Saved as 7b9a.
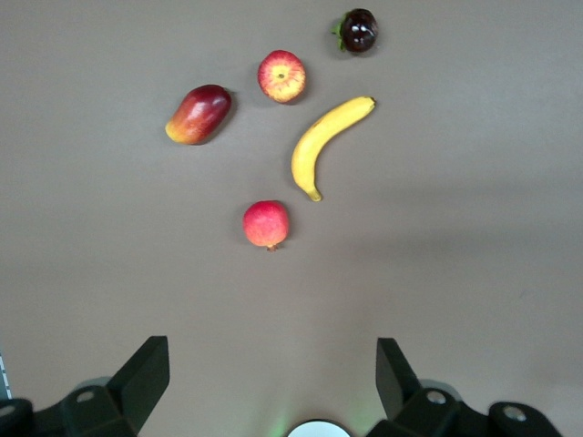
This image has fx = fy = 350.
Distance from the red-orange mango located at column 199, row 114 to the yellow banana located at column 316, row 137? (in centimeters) 18.9 cm
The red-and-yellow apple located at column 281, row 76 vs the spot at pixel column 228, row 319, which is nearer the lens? the red-and-yellow apple located at column 281, row 76
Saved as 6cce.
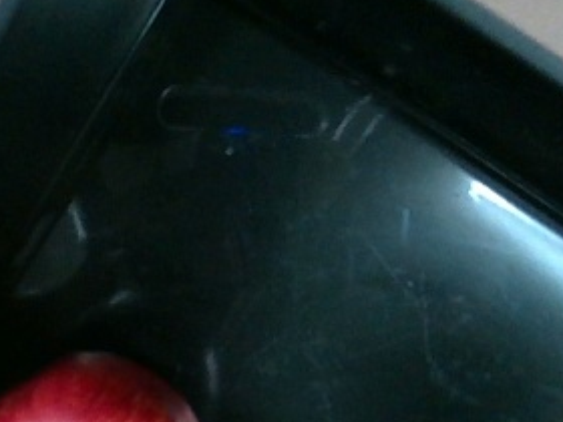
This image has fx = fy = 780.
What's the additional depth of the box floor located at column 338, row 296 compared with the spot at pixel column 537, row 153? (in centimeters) 5.0 cm
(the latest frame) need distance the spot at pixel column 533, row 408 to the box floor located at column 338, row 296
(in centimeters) 7.2 cm
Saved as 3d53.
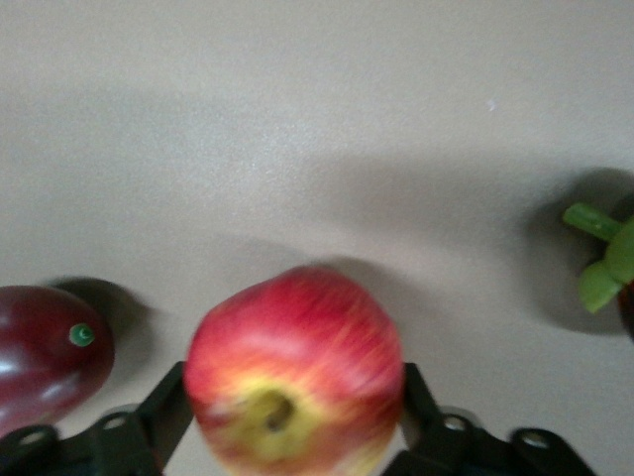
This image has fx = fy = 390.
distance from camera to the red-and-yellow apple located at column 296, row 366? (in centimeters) 10.9 cm
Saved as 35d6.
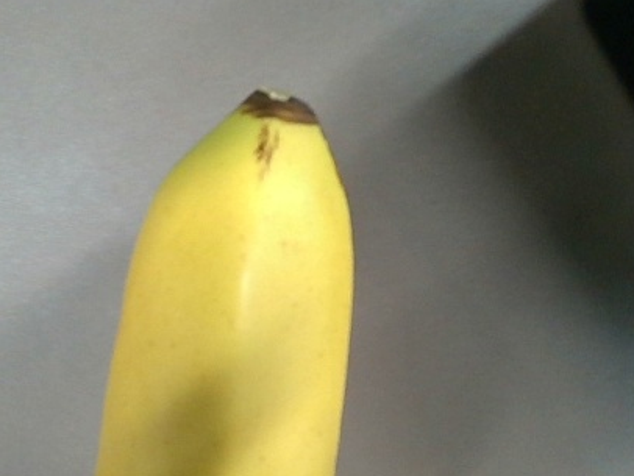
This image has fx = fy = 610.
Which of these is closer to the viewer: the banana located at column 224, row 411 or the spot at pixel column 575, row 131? the banana located at column 224, row 411
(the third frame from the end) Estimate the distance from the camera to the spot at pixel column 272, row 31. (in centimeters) 24.3 cm
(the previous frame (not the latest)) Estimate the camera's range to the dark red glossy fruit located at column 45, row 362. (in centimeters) 14.5 cm
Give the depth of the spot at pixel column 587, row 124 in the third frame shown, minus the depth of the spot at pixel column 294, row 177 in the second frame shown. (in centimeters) -10.8 cm
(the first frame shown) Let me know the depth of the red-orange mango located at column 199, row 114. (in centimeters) 55.5 cm
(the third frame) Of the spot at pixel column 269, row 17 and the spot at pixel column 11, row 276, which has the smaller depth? the spot at pixel column 269, row 17
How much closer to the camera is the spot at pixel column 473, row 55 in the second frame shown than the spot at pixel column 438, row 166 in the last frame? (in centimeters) 9.0 cm
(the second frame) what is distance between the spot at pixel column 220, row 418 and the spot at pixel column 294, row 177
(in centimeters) 8.4 cm
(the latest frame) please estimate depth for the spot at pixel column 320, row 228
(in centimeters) 10.7 cm
